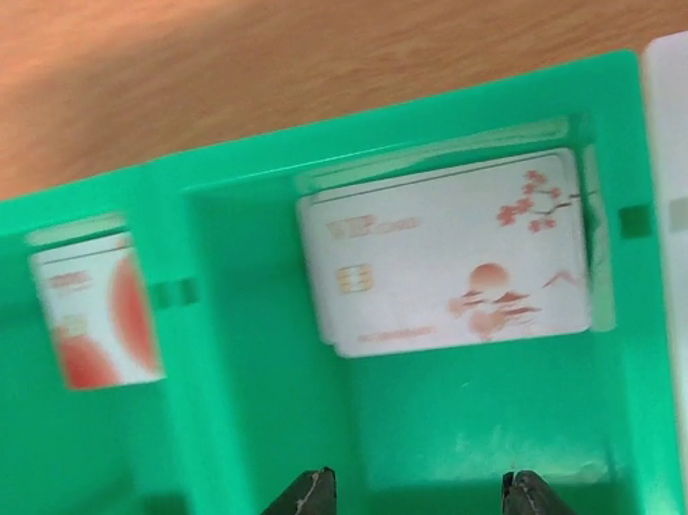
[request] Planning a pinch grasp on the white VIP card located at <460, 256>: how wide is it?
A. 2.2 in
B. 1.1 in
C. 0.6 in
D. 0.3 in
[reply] A
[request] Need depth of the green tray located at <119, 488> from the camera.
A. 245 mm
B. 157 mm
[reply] A
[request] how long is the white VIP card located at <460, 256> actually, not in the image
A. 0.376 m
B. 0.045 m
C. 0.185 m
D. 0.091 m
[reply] D
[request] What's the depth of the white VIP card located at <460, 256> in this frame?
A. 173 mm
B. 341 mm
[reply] A
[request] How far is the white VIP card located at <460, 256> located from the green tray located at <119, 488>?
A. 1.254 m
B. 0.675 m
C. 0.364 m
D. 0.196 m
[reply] D
